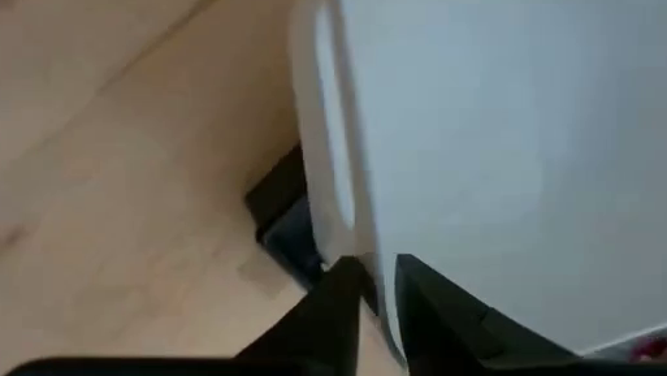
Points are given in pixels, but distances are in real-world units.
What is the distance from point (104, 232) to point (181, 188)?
0.148ft

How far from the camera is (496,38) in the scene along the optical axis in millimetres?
190

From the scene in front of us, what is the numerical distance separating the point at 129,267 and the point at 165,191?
0.156 feet

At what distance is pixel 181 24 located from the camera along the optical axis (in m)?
0.209

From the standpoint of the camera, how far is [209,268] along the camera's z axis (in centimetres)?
26.8

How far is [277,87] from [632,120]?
188mm

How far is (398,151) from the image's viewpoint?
0.175 m

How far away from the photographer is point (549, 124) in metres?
0.199

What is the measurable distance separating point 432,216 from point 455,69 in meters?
0.065

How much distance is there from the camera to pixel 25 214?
0.638 feet

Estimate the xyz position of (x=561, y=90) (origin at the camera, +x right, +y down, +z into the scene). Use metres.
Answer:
(0.109, -0.046, 0.200)

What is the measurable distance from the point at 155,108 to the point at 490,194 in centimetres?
16.8

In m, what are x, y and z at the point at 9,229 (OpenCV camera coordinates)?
(-0.149, 0.019, 0.192)

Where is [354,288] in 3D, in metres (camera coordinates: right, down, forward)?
(0.004, 0.020, 0.083)

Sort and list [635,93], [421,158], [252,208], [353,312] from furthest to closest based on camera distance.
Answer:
[252,208] > [635,93] > [421,158] > [353,312]

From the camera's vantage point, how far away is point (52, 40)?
0.180 metres

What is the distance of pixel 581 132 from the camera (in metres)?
0.201

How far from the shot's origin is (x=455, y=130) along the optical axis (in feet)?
0.605

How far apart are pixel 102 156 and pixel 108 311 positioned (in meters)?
0.091

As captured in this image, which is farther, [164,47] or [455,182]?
[164,47]

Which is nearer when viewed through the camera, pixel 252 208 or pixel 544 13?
pixel 544 13

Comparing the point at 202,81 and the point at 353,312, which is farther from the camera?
the point at 202,81

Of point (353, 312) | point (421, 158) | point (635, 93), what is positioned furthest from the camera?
point (635, 93)
